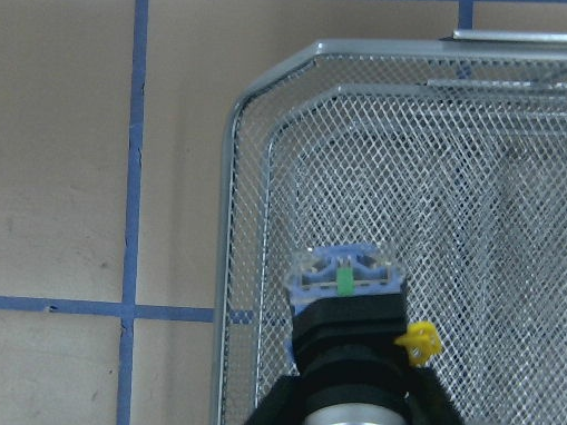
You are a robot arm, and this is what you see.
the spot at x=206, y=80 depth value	380 millimetres
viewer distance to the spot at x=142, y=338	384 millimetres
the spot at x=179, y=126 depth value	382 millimetres
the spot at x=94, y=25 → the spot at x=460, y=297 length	328 millimetres
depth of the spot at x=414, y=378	145 millimetres
